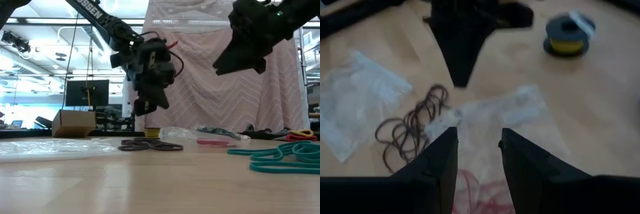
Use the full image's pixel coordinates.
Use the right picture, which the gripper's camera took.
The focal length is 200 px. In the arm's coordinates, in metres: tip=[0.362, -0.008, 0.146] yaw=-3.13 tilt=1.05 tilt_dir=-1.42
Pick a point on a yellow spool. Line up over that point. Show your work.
Yellow spool: at (566, 34)
Going straight down, the gripper lands at: (498, 201)
Error right in the picture ≈ 0.127 m
Error up in the picture ≈ 0.209 m
Picture right, in the arm's axes = (cos(yaw), sin(yaw)) = (cos(-3.13), sin(-3.13)) = (-1.000, -0.012)
Picture up, in the arm's axes = (-sin(yaw), cos(yaw)) = (0.012, -1.000)
Move = error right × picture right + error up × picture up = 0.127 × (-1.000, -0.012) + 0.209 × (0.012, -1.000) = (-0.124, -0.211) m
Goal = tip + move = (0.362, -0.008) + (-0.124, -0.211) = (0.238, -0.219) m
Length of the move = √((-0.124)² + (-0.211)²) = 0.245 m
Already lined up (within 0.02 m)? 0.245 ≥ 0.02, so no
